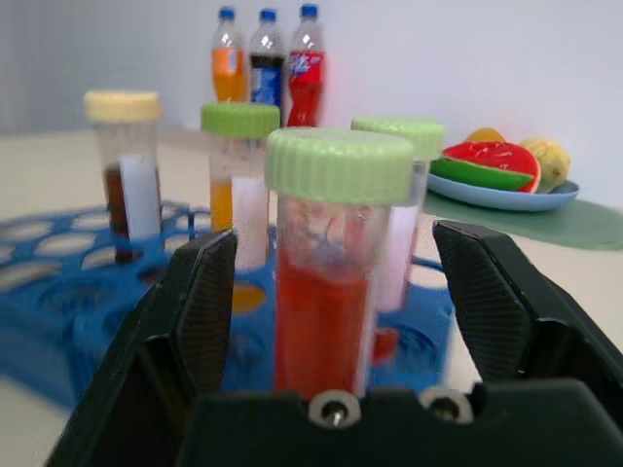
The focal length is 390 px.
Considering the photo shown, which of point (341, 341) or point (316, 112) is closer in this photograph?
point (341, 341)

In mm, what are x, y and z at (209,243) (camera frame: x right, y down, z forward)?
(-23, 2, 90)

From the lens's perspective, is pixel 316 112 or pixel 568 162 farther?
pixel 316 112

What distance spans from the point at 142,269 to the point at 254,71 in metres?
0.591

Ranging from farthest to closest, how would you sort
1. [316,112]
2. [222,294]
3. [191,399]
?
[316,112]
[222,294]
[191,399]

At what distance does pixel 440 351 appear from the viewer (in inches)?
5.68

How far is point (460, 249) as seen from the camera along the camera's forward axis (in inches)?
3.54

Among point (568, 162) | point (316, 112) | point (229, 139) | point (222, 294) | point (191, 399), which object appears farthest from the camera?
point (316, 112)

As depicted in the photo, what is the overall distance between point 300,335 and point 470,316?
0.041m

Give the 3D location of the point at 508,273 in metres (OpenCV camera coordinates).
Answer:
(0.037, 0.007, 0.070)

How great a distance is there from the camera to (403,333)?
0.152 metres

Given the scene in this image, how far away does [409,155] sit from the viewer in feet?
0.261

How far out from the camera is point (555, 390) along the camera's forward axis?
5.1 centimetres

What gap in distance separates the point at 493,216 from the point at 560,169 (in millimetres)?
135

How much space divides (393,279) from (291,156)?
0.304 ft

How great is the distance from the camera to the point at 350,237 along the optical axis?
8.4 centimetres

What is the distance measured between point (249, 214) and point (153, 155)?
6.8 centimetres

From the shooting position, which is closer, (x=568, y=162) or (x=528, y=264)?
(x=528, y=264)

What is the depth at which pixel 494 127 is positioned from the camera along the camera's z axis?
0.554 metres

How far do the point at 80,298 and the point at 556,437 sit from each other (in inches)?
6.25

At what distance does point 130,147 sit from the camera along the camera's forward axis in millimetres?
189

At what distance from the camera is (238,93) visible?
739mm

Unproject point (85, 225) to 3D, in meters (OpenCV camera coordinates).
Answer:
(-0.142, -0.005, 0.244)
